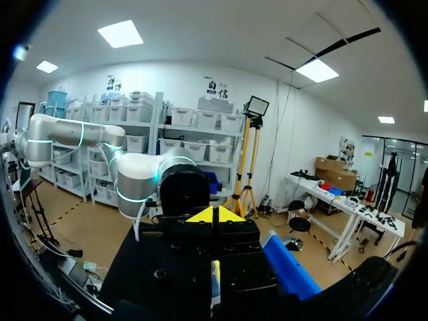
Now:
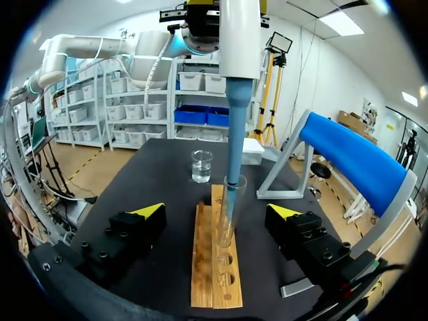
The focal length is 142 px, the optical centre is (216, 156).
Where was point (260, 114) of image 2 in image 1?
[237, 180]
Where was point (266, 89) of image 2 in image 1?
[243, 154]
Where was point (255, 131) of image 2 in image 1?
[233, 196]
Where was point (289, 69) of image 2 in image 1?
[266, 126]
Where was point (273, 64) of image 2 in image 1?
[250, 126]
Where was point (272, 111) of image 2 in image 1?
[249, 174]
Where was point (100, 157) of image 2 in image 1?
[82, 208]
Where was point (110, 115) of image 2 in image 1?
[93, 169]
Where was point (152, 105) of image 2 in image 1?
hidden
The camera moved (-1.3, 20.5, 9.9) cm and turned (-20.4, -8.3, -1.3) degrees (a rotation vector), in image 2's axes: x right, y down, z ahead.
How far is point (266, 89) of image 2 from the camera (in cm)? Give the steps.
In image 1: (243, 154)
Lens distortion: too large to triangulate
Depth: about 148.5 cm
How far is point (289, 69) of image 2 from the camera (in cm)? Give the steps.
In image 1: (266, 126)
Lens distortion: too large to triangulate
Depth: about 184.5 cm
